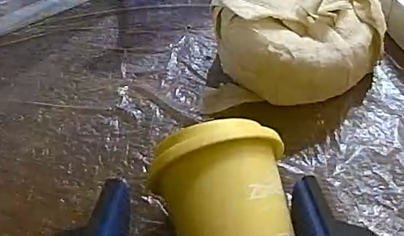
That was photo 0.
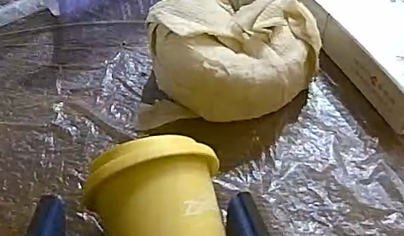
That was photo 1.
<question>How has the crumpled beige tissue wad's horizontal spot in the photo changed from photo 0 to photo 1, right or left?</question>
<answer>left</answer>
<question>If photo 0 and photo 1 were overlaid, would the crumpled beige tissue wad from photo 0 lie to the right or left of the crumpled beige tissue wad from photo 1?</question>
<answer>right</answer>
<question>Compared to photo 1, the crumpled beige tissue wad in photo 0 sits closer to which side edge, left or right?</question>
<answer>right</answer>
